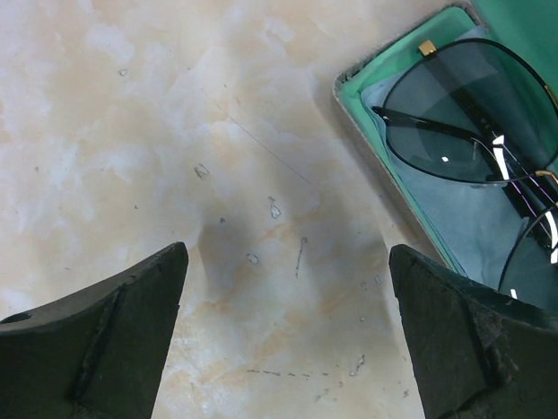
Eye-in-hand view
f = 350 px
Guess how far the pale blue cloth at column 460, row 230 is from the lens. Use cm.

15 cm

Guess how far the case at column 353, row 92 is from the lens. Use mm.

156 mm

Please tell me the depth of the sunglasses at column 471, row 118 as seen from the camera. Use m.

0.14 m

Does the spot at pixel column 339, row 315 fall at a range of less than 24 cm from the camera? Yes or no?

Yes

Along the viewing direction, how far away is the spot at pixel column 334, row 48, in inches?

6 in

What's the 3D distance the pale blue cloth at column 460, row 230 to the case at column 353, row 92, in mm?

76 mm

